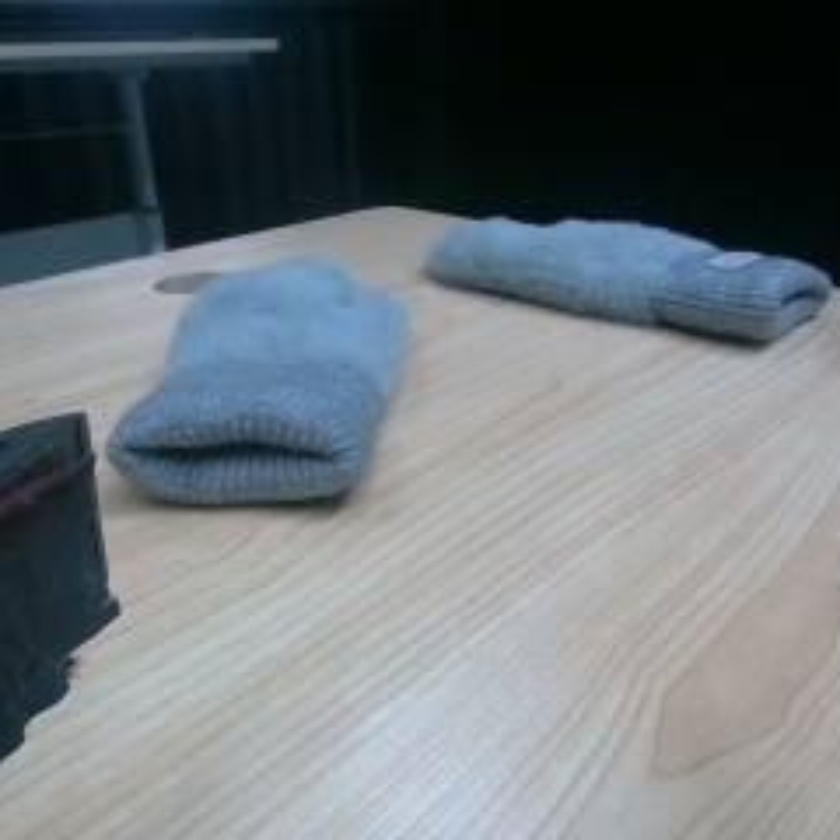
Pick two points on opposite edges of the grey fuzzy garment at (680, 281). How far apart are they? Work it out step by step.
True size ≈ 20.9 cm
Opposite edges: (439, 241), (819, 305)
Apparent size = sqrt((819 - 439)^2 + (305 - 241)^2) = 385 px
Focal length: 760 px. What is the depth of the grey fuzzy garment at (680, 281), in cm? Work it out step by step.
Depth = focal length * true size / apparent size = 760 * 20.9 / 385 = 41.3 cm
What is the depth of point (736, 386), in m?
0.322
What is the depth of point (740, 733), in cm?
16.1
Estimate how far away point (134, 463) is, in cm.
23.9
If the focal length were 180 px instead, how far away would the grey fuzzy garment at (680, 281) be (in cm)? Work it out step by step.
Depth = focal length * true size / apparent size = 180 * 20.9 / 385 = 9.8 cm
